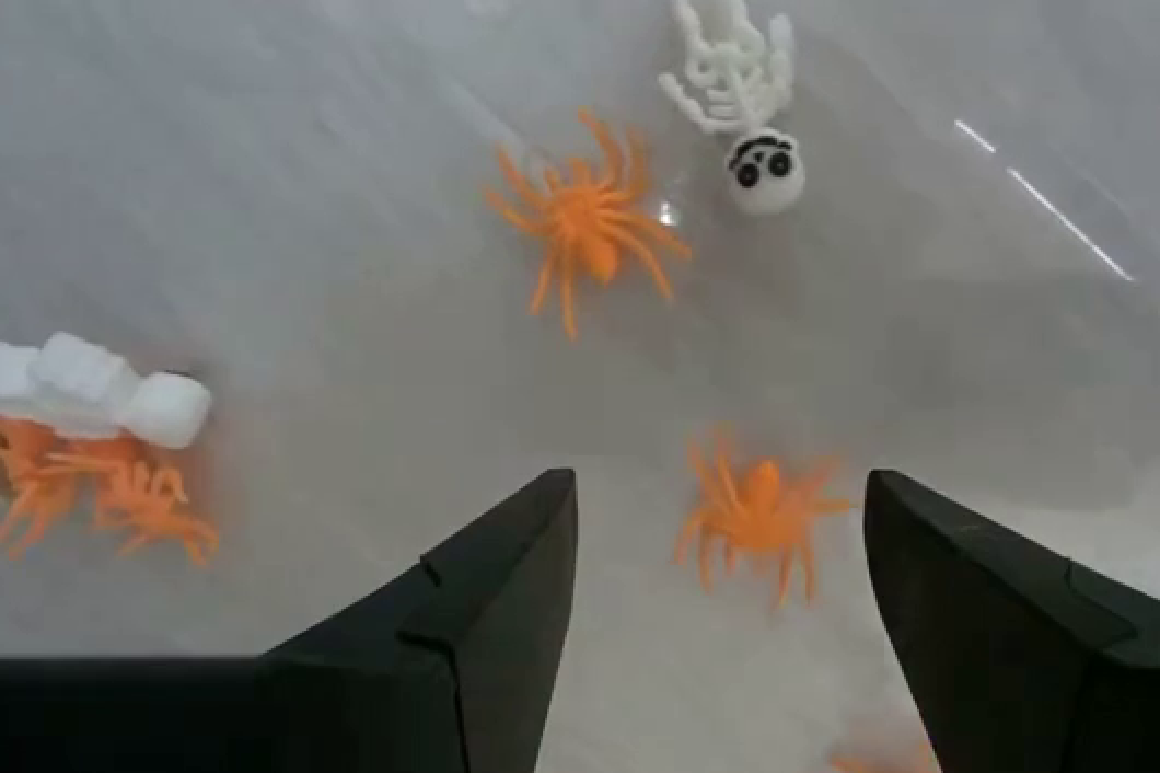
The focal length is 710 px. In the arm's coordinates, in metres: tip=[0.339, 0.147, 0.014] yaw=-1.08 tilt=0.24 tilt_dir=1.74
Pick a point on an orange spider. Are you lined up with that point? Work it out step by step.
Orange spider: at (589, 220)
Spot straight below the gripper: (748, 476)
Offset right in the picture: about -0.026 m
Offset up in the picture: about 0.042 m
Picture right, in the arm's axes = (cos(yaw), sin(yaw)) = (cos(-1.08), sin(-1.08)) = (0.471, -0.882)
Picture up, in the arm's axes = (-sin(yaw), cos(yaw)) = (0.882, 0.471)
Move = offset right * picture right + offset up * picture up = -0.026 * (0.471, -0.882) + 0.042 * (0.882, 0.471) = (0.025, 0.043) m
New position = tip + move = (0.339, 0.147) + (0.025, 0.043) = (0.364, 0.190) m
Length of the move = sqrt(0.025^2 + 0.043^2) = 0.050 m
Lined up (within 0.02 m)? 0.050 >= 0.02, so no
